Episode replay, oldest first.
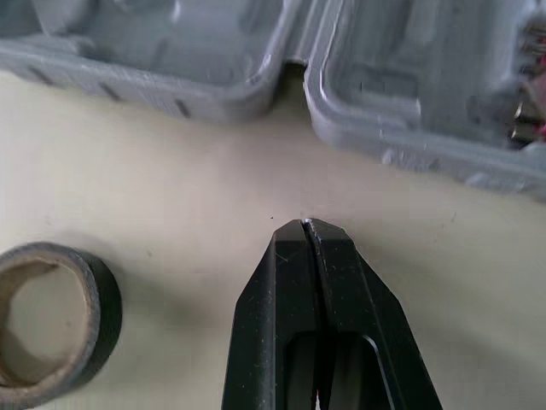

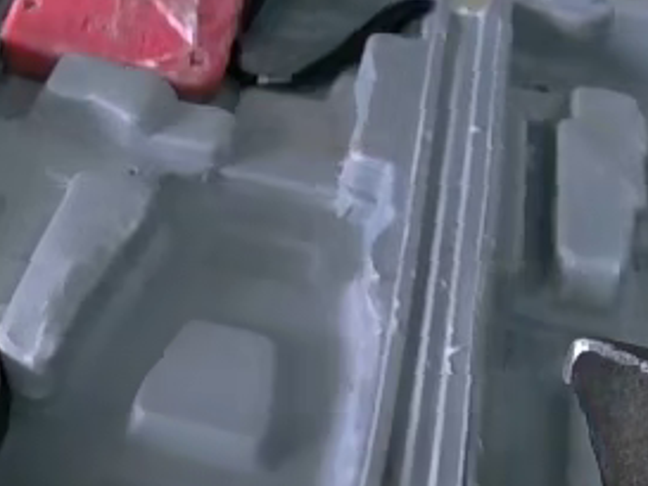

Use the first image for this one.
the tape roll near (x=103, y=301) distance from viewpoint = 9.4 centimetres
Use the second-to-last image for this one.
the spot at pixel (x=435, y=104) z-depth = 10.3 centimetres
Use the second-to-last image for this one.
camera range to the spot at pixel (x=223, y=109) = 10.6 centimetres
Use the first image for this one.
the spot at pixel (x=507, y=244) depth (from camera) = 9.5 centimetres
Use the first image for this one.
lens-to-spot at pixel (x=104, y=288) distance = 9.6 centimetres
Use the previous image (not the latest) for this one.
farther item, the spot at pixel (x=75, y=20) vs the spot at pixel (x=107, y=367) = the spot at pixel (x=75, y=20)
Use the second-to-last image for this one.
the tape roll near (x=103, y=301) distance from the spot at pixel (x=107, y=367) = 1.9 centimetres
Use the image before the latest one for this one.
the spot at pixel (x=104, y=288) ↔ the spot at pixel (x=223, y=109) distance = 6.4 centimetres
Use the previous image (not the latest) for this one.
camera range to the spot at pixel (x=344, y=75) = 10.5 centimetres
